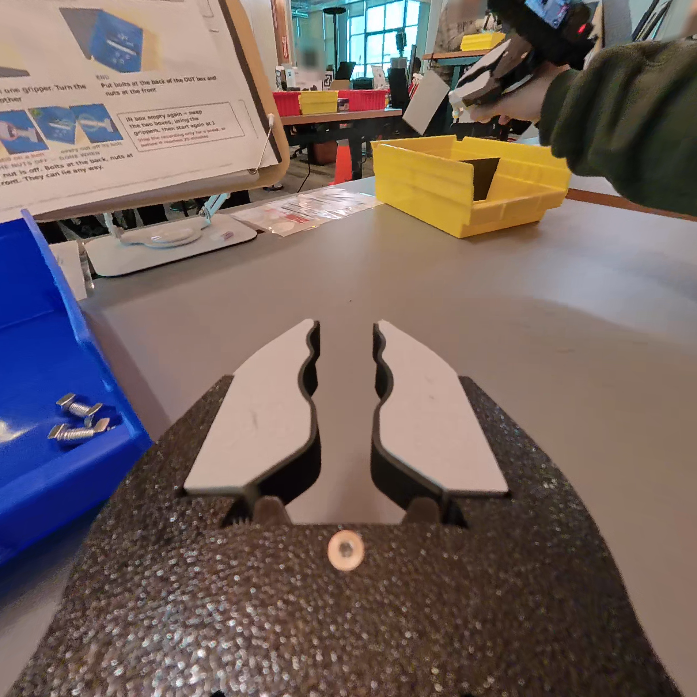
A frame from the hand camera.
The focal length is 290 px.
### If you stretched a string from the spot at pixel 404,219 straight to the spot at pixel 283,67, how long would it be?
2321 mm

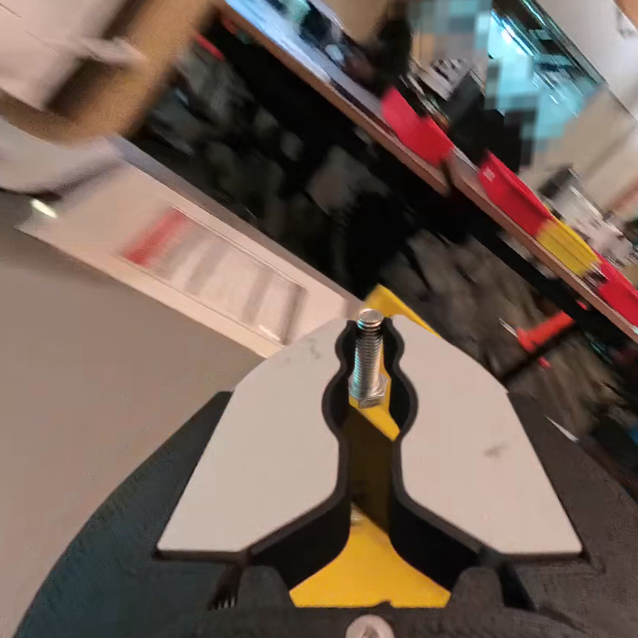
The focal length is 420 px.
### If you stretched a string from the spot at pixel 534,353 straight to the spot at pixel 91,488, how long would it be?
2351 mm

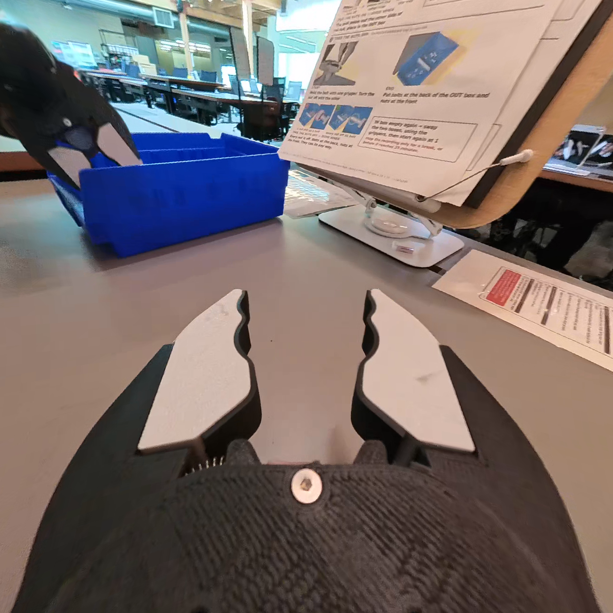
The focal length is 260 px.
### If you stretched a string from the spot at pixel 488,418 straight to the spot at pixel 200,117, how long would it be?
4508 mm

